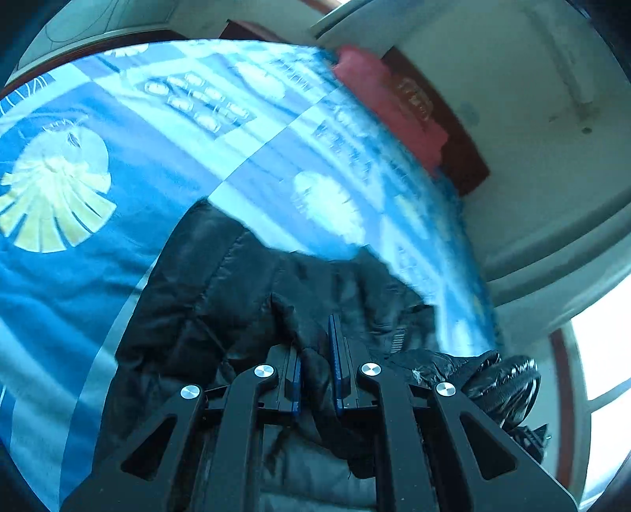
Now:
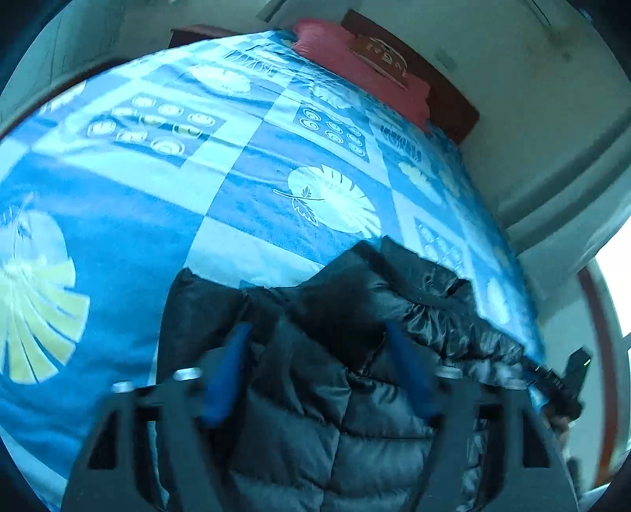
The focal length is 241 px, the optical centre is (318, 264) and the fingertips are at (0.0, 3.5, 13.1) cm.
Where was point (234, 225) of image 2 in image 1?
[243, 193]
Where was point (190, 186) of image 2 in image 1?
[218, 157]
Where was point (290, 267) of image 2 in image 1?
[277, 238]
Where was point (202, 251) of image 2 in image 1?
[214, 203]
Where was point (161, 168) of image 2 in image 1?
[198, 136]
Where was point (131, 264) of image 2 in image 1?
[158, 194]
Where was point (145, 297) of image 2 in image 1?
[161, 220]
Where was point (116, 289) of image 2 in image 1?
[141, 207]
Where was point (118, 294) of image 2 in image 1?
[141, 211]
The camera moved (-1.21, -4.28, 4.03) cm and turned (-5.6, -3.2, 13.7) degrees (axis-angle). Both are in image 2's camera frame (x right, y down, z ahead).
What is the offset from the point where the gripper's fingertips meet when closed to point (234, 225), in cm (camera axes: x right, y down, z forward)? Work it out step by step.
In image 1: (243, 193)
Lens distortion: small
Corrected for the turn = (243, 193) rotated by (5.6, 3.2, -13.7) degrees = (238, 187)
Disparity in y = 187 - 225 = -38 px
Pixels from centre = 187 - 264 = -77 px
Depth = (focal length * move down - pixels from centre * move ahead) / disparity = (241 * (-4.28) - (-77) * 4.03) / (-38) = (-1031.48 - (-310.31)) / (-38) = -721.17 / (-38) = 19.0 cm
Right of the camera ≈ -7.0 cm
Down from the camera ≈ -3.2 cm
From the fingertips = (right, down, depth) - fingertips = (-7.0, -3.2, 19.0) - (0.0, 3.5, 13.1) = (-7.0, -6.7, 5.9) cm
Between the fingers? no
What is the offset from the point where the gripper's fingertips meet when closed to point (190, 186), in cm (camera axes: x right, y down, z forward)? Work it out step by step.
In image 1: (218, 157)
Lens distortion: too large to triangulate
Depth ≈ 18.8 cm
Right of the camera ≈ -11.6 cm
Down from the camera ≈ -7.0 cm
From the fingertips = (right, down, depth) - fingertips = (-11.6, -7.0, 18.8) - (0.0, 3.5, 13.1) = (-11.6, -10.5, 5.7) cm
Between the fingers? no
